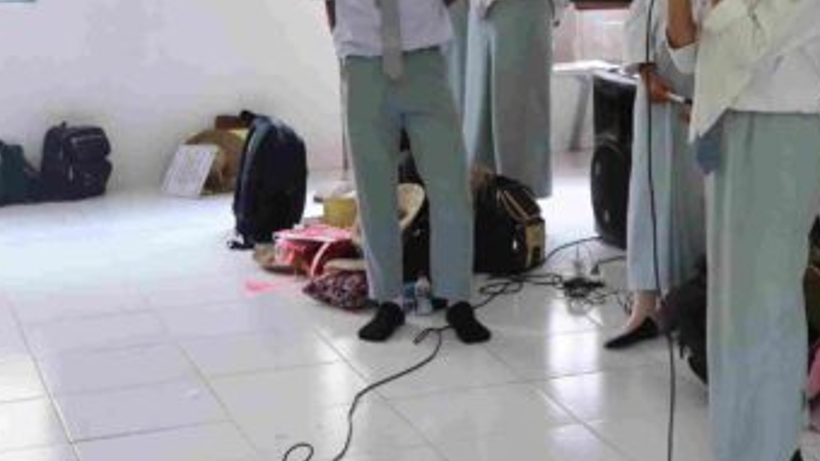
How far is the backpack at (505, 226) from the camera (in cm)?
632.8
